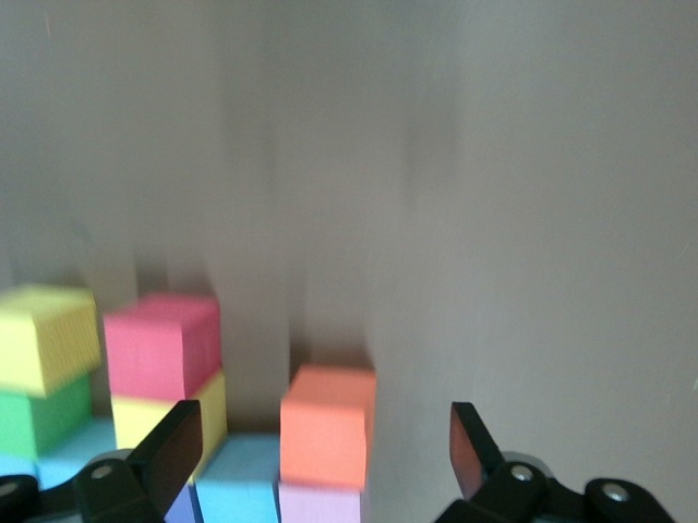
**Question:** In a mirrored, selfie-style preview of this shot, which way from the orange block at (328, 405) is the red block at (164, 340): left or right?
**Answer:** right

**Question:** Which way must the camera pan, right or left, for the yellow block at (49, 340) to arrive at the middle of the frame?
**Answer:** left

**Question:** If the purple block at (303, 503) had been mistakenly moved to exactly where the red block at (164, 340) is, which way would it need to go back in the image, left or right?
**Answer:** right

**Question:** Treated as a south-up map, would the purple block at (303, 503) lie to the north of the red block at (164, 340)?
**Answer:** yes

**Question:** Of two statements, 'the yellow block at (49, 340) is left of the centre' and 'the yellow block at (49, 340) is right of the centre', which is true, the second or the first?
**Answer:** the first

